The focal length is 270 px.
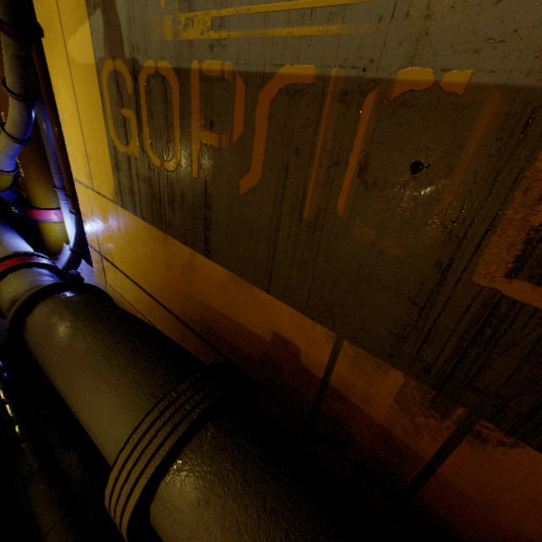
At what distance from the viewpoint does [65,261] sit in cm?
489

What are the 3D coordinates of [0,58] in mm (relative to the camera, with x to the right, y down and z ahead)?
(-3922, -3075, 3928)

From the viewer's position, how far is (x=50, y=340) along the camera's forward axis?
2068 millimetres

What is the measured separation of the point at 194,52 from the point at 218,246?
4.44 feet

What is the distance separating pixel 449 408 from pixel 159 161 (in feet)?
9.23

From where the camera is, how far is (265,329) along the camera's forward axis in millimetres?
2266

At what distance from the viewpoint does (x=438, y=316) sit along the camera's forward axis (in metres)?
1.36

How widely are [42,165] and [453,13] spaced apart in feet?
19.7

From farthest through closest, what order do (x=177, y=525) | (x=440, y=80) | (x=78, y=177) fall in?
(x=78, y=177)
(x=177, y=525)
(x=440, y=80)

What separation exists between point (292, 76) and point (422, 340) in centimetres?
156

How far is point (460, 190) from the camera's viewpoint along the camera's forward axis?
3.75ft

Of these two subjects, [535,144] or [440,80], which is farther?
[440,80]

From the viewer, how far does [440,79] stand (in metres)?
1.07

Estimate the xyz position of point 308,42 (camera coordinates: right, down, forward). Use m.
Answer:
(0.19, -1.12, 1.33)

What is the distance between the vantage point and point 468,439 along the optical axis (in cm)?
146

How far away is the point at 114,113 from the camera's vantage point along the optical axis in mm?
2682

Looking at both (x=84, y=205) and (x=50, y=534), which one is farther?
(x=84, y=205)

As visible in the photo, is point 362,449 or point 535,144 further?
point 362,449

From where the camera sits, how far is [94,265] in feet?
15.3

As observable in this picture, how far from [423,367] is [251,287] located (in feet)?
4.24

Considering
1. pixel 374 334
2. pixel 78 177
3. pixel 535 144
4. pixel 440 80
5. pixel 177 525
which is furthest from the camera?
pixel 78 177

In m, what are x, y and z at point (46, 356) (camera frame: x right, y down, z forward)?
(-1.70, 0.65, 2.05)

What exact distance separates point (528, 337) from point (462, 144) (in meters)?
0.86
